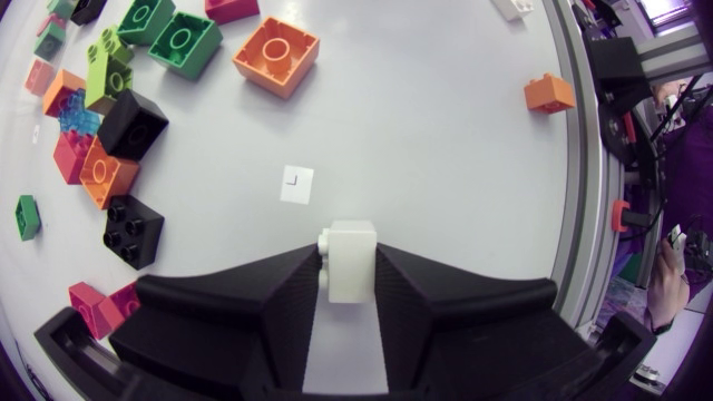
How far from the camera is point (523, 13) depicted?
0.472 feet

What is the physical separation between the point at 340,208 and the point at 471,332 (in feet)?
0.320

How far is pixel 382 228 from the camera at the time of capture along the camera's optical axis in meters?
0.134

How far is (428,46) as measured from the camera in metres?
0.141

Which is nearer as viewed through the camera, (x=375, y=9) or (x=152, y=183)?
(x=152, y=183)

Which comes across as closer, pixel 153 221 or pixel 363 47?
pixel 153 221

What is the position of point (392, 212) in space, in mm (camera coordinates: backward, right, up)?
(-135, 25, -17)

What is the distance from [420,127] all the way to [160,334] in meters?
0.147

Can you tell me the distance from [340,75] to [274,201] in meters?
0.078

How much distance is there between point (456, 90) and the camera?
0.143 meters

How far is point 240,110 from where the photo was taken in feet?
0.408

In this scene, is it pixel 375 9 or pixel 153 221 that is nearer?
pixel 153 221

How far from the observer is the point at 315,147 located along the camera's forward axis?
0.130 m

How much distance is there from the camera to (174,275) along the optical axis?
4.59 inches

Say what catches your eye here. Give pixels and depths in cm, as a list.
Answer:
- orange brick (276, 56): 11.6 cm
- worktop (446, 167): 14.1 cm
- little white tag (295, 184): 12.8 cm
- white brick (353, 254): 9.2 cm

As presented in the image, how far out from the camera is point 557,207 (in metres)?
0.157

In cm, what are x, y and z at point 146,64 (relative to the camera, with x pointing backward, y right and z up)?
(-11.4, -13.2, 7.8)

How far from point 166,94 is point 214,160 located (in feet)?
0.184
